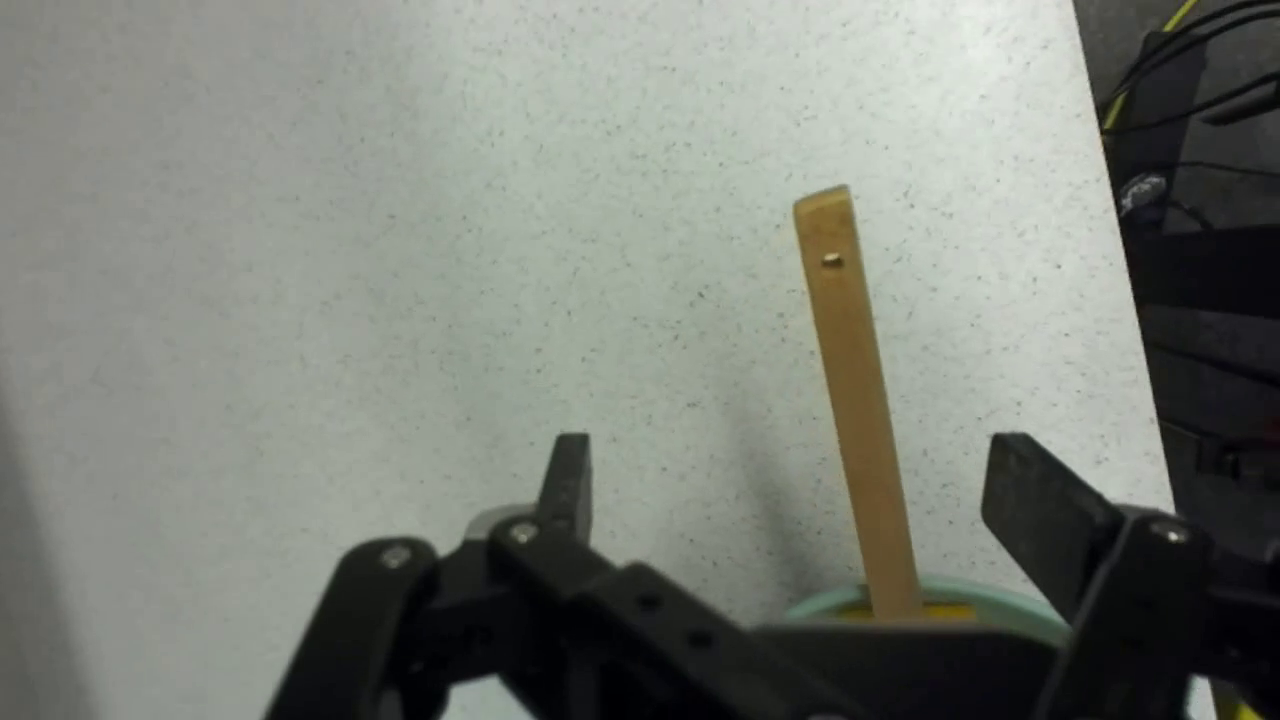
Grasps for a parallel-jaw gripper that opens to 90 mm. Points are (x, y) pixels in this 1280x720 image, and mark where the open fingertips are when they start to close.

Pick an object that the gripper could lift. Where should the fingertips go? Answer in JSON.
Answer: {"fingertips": [[793, 418], [929, 396]]}

